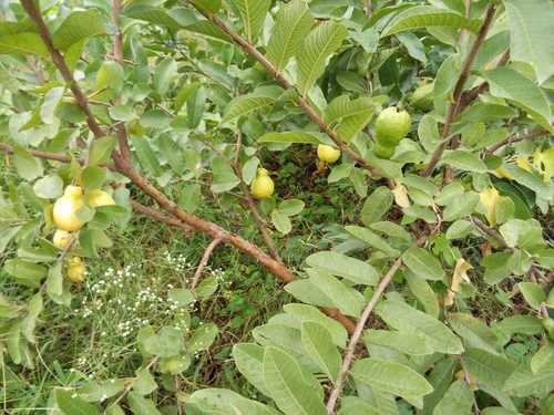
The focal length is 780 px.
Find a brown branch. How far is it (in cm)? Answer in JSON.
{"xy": [287, 85], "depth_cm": 123.9}
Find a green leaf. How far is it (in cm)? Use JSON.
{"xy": [429, 20], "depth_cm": 97.0}
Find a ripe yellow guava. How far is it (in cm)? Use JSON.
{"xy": [69, 209], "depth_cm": 121.9}
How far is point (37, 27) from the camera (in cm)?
101.8
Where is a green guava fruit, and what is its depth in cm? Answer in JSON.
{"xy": [391, 126], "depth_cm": 124.6}
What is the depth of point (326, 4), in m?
1.496
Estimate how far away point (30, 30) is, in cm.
102.1
